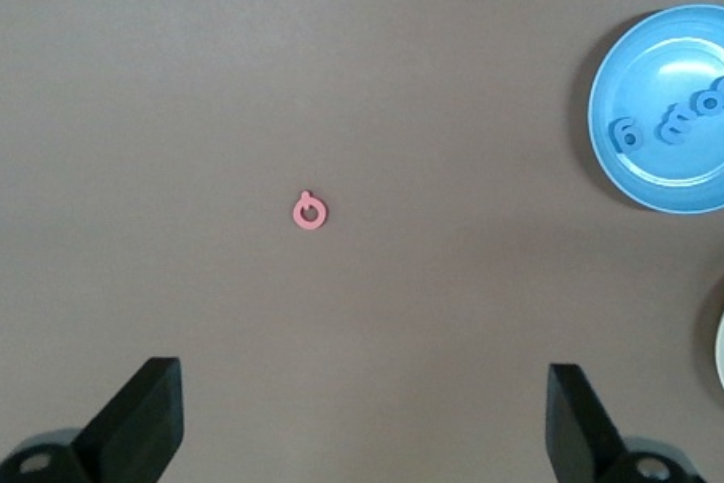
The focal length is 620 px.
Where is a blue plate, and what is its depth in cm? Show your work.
Location: (694, 101)
Edge pixels: (694, 5), (694, 212)
Size in the image = 212 - 5 = 207 px
Actual size ≈ 19.5 cm
Distance from the camera = focal length · actual size / size in the image = 620 · 19.5 / 207 = 58.4 cm
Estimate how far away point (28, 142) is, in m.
0.62
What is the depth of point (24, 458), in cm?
10.6
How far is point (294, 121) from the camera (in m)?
0.61
